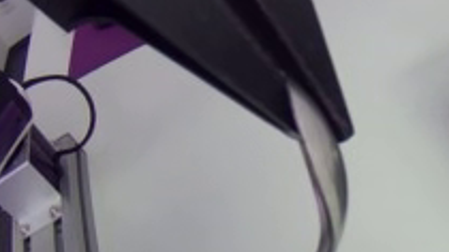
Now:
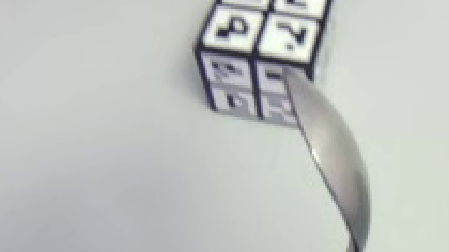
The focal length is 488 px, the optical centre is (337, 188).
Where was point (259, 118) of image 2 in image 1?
out of view
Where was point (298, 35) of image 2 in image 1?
out of view
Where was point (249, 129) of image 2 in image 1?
out of view
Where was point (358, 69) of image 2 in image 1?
out of view
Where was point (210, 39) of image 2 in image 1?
out of view
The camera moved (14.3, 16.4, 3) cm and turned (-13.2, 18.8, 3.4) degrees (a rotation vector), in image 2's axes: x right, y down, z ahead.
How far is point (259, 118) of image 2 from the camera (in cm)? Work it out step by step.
Match in image 1: out of view, so can't triangulate
Estimated depth ~ 27.2 cm
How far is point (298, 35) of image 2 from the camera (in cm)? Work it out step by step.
Match in image 1: out of view, so can't triangulate
Estimated depth ~ 22.5 cm
